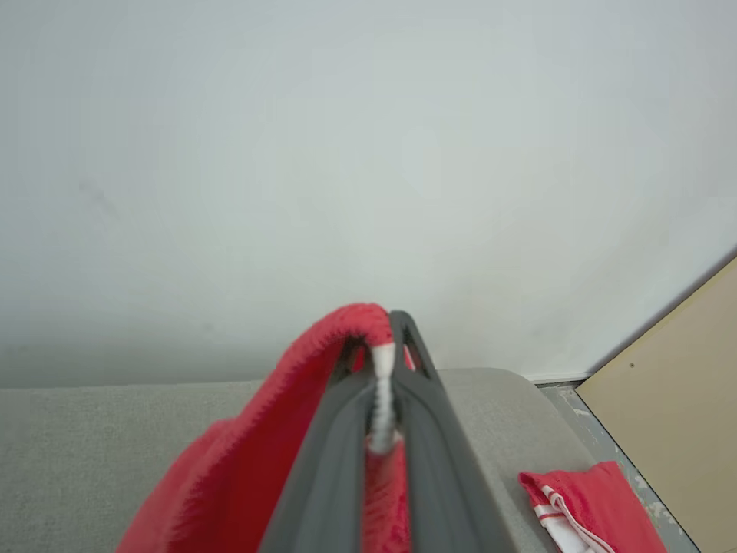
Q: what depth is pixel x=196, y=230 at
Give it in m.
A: Looks like 0.383 meters.
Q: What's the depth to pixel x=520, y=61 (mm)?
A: 364 millimeters, roughly.
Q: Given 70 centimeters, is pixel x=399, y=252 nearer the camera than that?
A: yes
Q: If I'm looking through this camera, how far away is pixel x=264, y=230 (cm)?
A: It's about 40.9 centimeters away.
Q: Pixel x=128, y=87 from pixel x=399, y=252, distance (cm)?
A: It's about 33.3 centimeters.
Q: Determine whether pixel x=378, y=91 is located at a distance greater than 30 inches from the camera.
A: no
